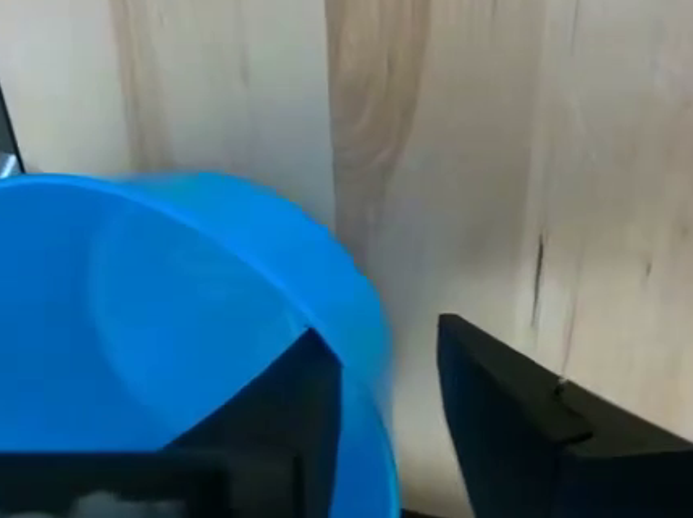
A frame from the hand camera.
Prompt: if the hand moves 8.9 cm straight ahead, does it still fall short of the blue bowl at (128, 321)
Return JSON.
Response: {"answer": false}

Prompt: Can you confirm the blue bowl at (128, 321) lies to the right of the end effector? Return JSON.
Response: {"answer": false}

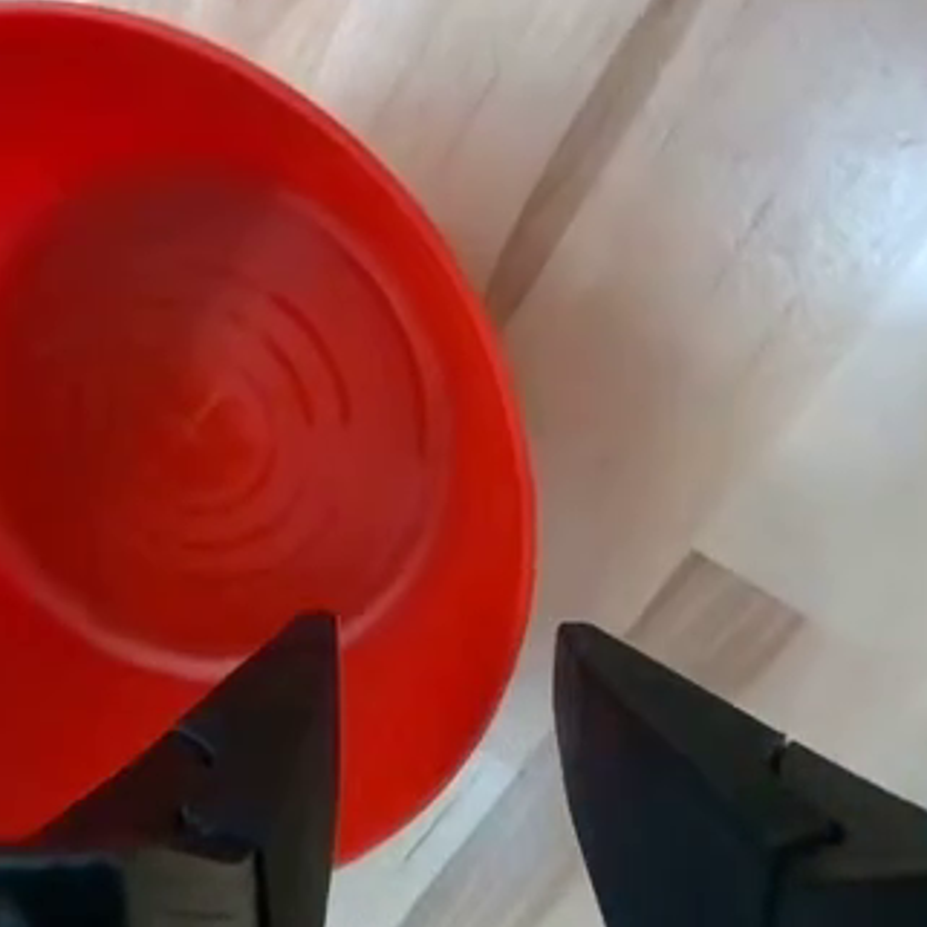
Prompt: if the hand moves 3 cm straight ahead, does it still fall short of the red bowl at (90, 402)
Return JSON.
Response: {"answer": true}

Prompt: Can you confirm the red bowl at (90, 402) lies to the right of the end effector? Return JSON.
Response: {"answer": false}

